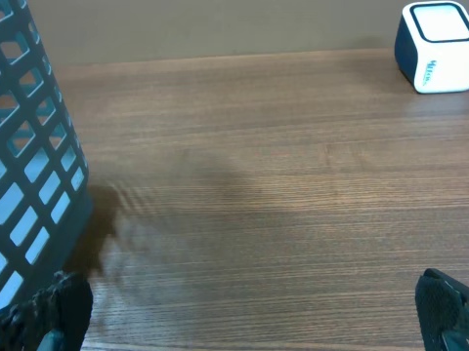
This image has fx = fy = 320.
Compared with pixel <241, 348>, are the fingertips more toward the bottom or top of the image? top
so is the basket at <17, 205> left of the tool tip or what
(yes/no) yes
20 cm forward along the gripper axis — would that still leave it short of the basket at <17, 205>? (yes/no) no
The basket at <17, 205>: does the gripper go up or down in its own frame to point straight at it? down
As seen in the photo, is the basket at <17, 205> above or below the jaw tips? above
